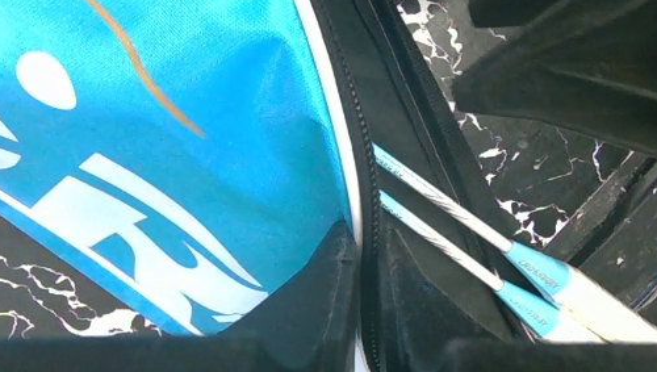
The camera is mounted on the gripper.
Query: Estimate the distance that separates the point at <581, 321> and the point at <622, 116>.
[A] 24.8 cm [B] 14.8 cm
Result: A
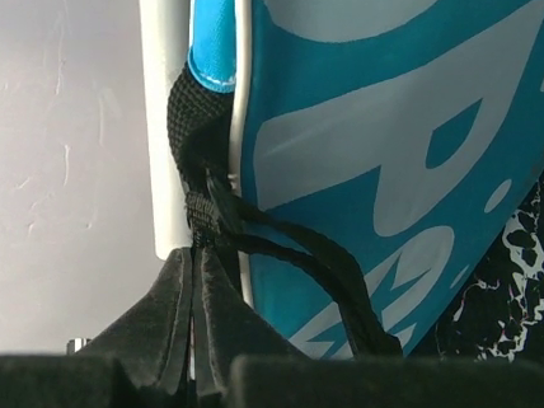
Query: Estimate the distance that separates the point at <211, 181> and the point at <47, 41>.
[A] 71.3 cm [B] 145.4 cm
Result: A
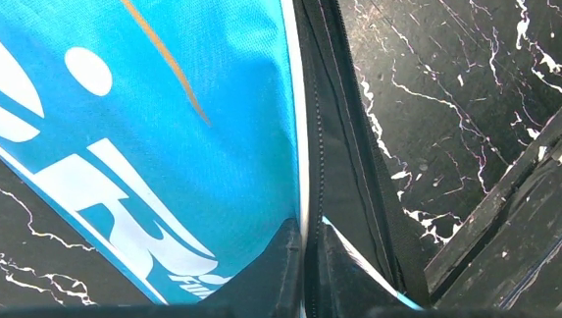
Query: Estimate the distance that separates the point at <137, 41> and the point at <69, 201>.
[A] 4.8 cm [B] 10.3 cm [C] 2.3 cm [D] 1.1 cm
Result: B
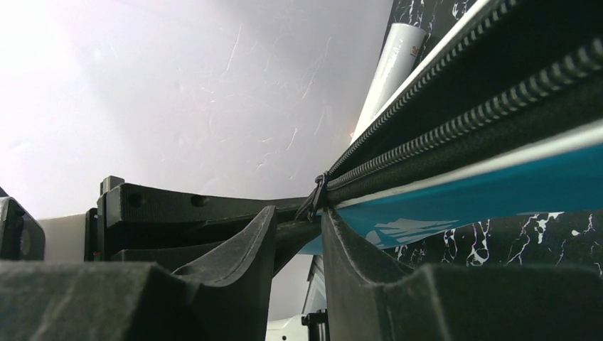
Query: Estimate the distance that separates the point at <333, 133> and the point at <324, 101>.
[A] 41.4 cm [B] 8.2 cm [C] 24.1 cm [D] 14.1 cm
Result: B
